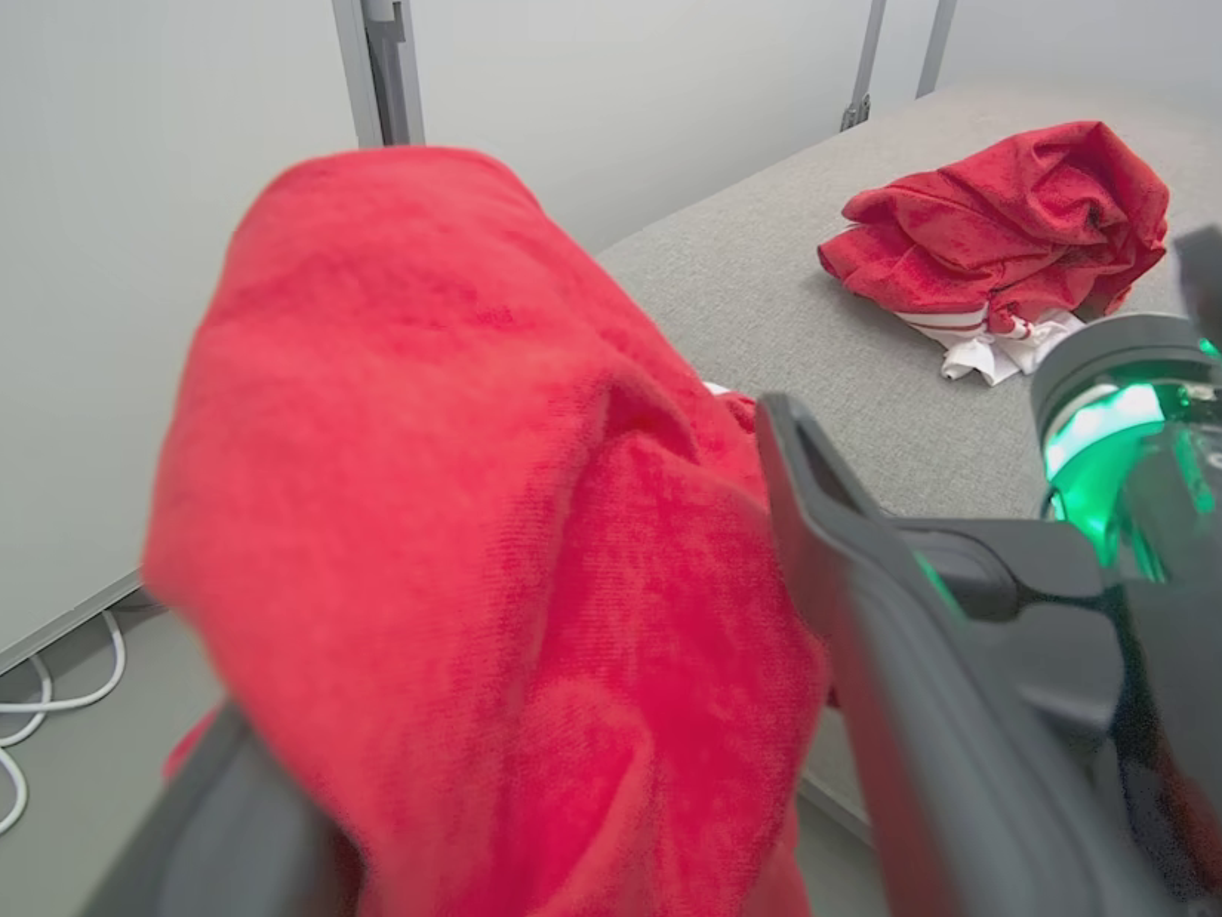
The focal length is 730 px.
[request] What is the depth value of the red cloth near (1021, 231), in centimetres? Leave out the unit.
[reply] 40
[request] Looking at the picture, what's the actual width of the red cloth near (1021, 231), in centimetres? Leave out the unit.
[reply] 9
